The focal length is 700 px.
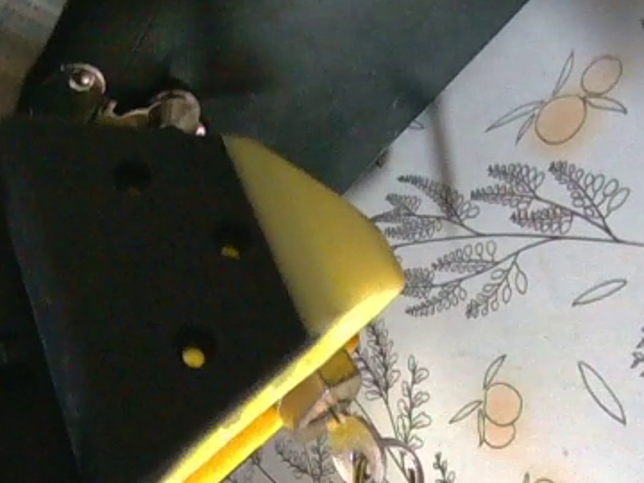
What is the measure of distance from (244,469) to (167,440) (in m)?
0.13

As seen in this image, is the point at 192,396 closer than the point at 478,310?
Yes

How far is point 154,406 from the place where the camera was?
8.6 centimetres

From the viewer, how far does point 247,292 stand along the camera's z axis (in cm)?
9.7

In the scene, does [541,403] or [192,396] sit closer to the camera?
[192,396]

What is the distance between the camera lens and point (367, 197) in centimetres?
19.2

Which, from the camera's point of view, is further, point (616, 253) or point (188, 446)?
point (616, 253)

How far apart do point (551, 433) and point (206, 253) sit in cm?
7.8

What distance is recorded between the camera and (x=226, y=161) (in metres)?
0.11

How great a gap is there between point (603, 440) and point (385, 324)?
2.47 inches

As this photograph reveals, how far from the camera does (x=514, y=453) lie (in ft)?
0.45

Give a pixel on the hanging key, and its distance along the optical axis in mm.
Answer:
[340, 406], 135 mm

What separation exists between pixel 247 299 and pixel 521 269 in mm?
73

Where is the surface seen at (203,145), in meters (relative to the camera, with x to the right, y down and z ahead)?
(-0.018, -0.014, 0.108)

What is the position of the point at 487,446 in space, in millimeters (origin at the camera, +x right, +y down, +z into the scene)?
(34, 43, 143)

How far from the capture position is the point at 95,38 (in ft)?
0.44

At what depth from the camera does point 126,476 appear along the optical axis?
8.1 centimetres

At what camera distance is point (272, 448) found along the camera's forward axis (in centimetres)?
19.8
